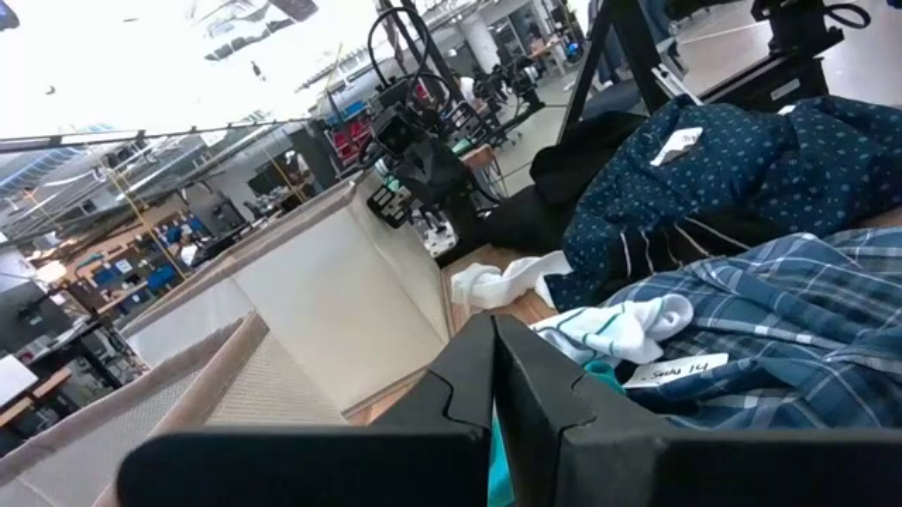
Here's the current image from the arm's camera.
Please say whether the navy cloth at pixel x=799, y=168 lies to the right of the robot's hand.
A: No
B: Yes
B
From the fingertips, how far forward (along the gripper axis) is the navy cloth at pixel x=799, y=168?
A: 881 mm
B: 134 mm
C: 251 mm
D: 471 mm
C
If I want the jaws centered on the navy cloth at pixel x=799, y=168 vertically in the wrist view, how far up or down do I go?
Up: 2 mm
